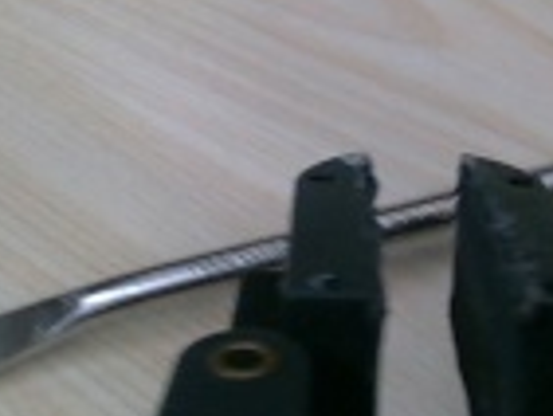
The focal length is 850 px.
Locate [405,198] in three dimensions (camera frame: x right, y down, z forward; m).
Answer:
(0.025, -0.002, 0.160)

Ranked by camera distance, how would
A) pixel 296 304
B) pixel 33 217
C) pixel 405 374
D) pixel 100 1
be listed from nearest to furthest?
pixel 296 304 < pixel 405 374 < pixel 33 217 < pixel 100 1

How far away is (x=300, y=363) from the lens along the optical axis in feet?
0.236

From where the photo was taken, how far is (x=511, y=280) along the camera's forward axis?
0.254ft

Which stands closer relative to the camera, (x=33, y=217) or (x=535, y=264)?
(x=535, y=264)

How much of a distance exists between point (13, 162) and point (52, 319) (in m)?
0.040

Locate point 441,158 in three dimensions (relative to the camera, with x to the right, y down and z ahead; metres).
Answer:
(0.032, -0.010, 0.163)

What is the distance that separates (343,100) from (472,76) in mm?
27

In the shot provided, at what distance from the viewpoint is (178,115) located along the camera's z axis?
17.4 cm

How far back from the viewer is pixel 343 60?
17.7 cm

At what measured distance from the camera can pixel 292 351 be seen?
0.073 metres

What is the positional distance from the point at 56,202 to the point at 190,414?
0.355 ft

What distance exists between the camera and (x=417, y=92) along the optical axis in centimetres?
17.1

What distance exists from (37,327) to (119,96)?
5.3cm

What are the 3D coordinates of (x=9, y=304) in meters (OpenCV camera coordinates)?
(-0.048, 0.017, 0.157)

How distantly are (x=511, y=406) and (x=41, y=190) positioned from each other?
0.117m

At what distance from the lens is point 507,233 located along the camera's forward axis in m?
0.084

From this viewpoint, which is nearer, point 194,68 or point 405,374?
point 405,374

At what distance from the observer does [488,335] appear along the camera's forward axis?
0.084 meters

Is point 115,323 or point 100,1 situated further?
point 100,1

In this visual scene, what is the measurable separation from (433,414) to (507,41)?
8.0 centimetres

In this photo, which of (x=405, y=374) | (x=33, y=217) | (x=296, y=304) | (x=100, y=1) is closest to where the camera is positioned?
(x=296, y=304)

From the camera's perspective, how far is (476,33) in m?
0.177
